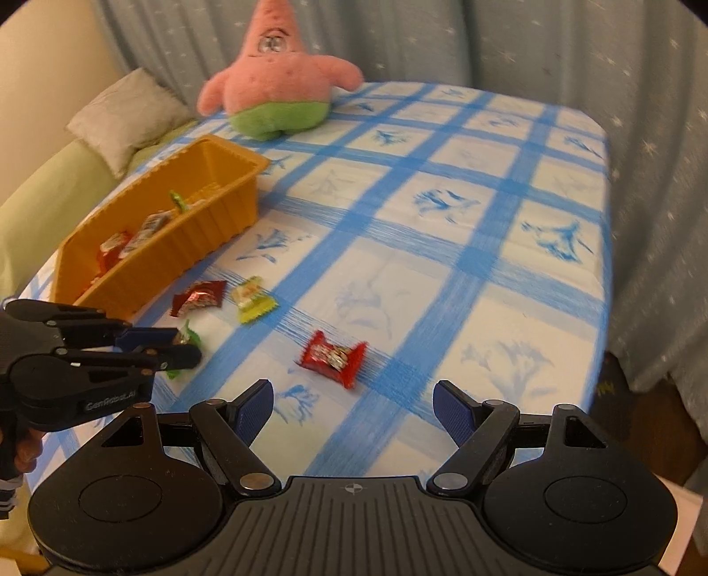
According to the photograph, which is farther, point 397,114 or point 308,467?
point 397,114

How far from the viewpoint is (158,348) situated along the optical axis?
0.193m

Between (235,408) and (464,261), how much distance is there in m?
0.203

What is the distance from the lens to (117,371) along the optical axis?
0.145 metres

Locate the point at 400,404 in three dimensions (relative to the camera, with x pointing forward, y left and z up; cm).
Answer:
(18.8, -2.7, -5.7)

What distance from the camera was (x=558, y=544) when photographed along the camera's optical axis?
1.39 inches

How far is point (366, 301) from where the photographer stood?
0.788 feet

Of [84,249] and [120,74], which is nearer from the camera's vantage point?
[84,249]

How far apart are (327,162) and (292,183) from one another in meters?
0.053

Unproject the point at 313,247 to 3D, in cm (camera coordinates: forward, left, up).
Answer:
(28.8, 3.6, 5.3)

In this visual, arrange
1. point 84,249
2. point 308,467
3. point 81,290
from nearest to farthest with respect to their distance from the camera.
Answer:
point 308,467, point 81,290, point 84,249

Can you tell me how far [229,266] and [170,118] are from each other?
1.212 meters

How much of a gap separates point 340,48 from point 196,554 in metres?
0.888

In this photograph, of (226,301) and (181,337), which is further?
(226,301)

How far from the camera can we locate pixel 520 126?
37.1 cm

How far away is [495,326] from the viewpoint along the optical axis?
0.205 m

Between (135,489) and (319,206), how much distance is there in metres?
0.309

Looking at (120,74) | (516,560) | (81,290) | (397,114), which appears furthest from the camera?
(120,74)

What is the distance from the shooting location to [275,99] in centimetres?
38.3

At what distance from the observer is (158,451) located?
0.060m

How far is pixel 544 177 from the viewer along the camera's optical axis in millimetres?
290

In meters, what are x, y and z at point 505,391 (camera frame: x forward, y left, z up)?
(0.178, -0.090, -0.050)

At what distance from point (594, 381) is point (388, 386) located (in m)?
0.135
